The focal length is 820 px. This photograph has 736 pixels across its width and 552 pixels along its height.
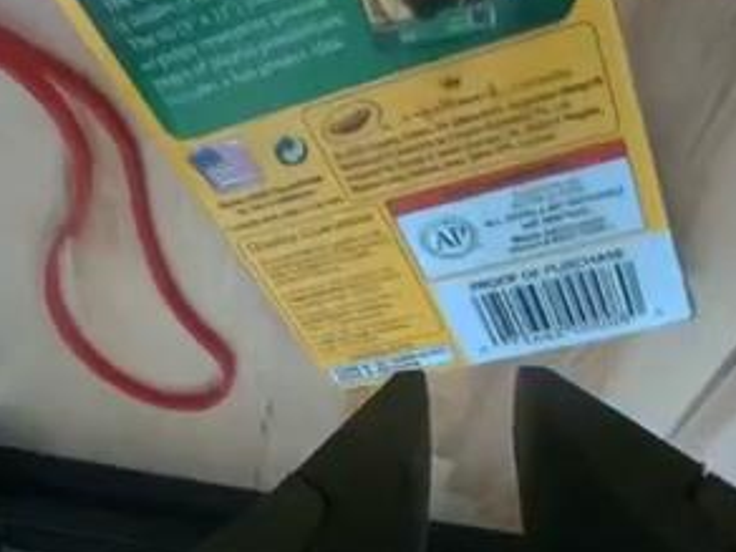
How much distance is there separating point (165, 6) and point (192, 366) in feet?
0.308

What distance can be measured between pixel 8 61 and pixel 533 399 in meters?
0.099

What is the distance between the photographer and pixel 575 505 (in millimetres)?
78

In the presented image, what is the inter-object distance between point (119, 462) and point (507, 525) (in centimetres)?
10.7

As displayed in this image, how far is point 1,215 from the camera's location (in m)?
0.158

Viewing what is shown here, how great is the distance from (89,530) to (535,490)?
0.158m

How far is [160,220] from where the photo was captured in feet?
0.509

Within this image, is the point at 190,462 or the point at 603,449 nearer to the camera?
the point at 603,449

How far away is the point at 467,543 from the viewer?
0.227 meters

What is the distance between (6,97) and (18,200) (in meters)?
0.023

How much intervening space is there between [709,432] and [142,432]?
138mm

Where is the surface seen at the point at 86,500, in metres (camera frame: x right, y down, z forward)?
(-0.074, 0.059, 0.219)

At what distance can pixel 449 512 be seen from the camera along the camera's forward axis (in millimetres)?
224

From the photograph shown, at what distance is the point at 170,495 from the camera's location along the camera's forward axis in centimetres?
22.1

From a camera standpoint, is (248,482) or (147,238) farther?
(248,482)

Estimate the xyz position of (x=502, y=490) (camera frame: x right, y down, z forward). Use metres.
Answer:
(0.035, 0.056, 0.214)

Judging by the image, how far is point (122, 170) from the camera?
147 millimetres

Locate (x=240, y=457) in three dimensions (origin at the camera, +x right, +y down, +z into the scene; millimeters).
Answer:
(-32, 47, 212)

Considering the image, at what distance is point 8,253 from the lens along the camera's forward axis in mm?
165

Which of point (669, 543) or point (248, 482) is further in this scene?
point (248, 482)

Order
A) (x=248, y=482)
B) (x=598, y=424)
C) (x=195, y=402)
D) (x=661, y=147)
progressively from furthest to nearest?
(x=248, y=482) → (x=195, y=402) → (x=661, y=147) → (x=598, y=424)

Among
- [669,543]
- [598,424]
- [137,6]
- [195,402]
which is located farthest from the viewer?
[195,402]

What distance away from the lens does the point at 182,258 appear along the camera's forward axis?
16.2cm
